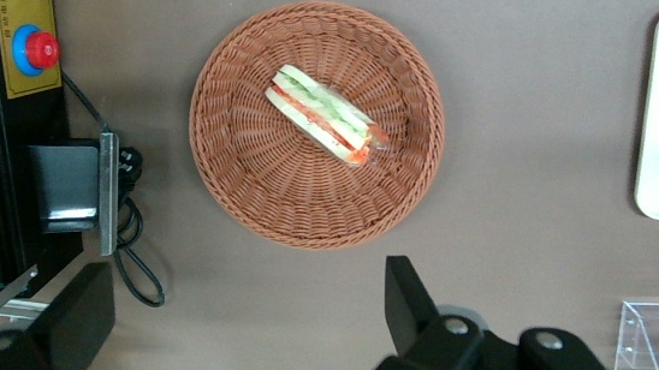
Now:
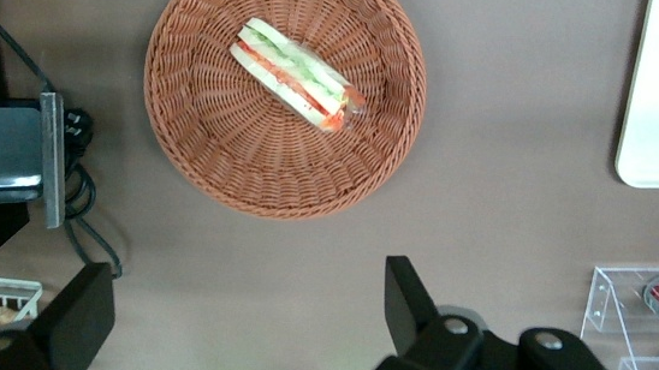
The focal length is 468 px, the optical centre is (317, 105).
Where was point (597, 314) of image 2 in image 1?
[628, 350]
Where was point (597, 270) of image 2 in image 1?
[625, 304]
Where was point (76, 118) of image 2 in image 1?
[128, 156]
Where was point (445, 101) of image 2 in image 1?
[464, 137]
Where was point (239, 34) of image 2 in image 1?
[274, 79]
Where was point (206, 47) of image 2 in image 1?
[244, 91]
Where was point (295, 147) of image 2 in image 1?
[324, 181]
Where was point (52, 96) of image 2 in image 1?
[110, 136]
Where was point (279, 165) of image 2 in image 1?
[310, 198]
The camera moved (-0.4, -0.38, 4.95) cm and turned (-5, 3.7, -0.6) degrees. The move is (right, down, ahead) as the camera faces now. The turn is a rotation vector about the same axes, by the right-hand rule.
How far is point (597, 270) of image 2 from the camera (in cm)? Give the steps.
In image 1: (625, 304)
Lens distortion: small
Corrected for the turn = (625, 304) rotated by (5, -3.7, 0.6) degrees = (573, 254)
Shift in x = 573 - 597 = -24 px
Pixels from centre = 573 - 317 = 256 px
Depth = (focal length * move right - pixels from centre * move ahead) / shift = (468 * (-0.4) - 256 * 4.95) / (-24) = (-187.2 - 1267.2) / (-24) = -1454.4 / (-24) = 60.6 cm
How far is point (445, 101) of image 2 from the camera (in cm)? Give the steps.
In image 1: (464, 137)
Lens distortion: small
Corrected for the turn = (464, 137) rotated by (5, -3.7, 0.6) degrees = (431, 97)
Shift in x = 431 - 445 = -14 px
Pixels from centre = 431 - 317 = 114 px
Depth = (focal length * move right - pixels from centre * move ahead) / shift = (468 * (-0.4) - 114 * 4.95) / (-14) = (-187.2 - 564.3) / (-14) = -751.5 / (-14) = 53.7 cm
